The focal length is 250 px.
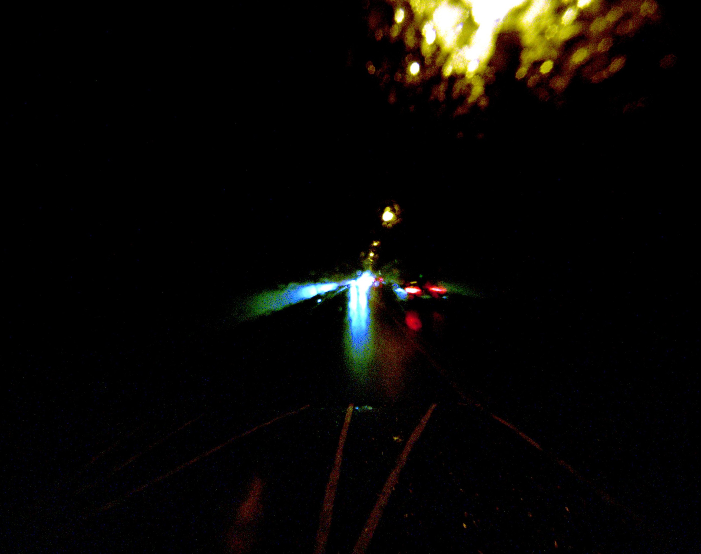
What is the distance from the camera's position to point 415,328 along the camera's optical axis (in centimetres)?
759

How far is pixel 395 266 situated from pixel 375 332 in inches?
1697

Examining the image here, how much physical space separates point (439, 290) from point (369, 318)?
2923 millimetres

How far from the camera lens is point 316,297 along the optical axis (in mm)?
19878

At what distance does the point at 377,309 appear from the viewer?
1257cm

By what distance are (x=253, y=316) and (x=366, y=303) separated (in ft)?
26.8

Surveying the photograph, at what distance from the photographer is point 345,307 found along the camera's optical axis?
13.3 metres

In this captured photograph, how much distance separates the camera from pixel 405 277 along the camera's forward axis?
37.4 meters

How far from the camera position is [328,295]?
21587 mm

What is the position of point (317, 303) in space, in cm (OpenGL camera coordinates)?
(-205, -143, -1472)

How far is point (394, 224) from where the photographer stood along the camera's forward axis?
15172mm

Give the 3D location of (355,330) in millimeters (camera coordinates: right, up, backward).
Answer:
(115, -1609, -7839)

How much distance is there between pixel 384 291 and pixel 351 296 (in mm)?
5788

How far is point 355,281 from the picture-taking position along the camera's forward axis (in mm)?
41514

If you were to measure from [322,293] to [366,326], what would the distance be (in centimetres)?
1555

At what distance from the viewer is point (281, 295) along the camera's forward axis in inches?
482

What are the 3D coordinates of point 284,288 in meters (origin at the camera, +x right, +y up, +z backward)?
(-3.49, -0.43, -12.68)
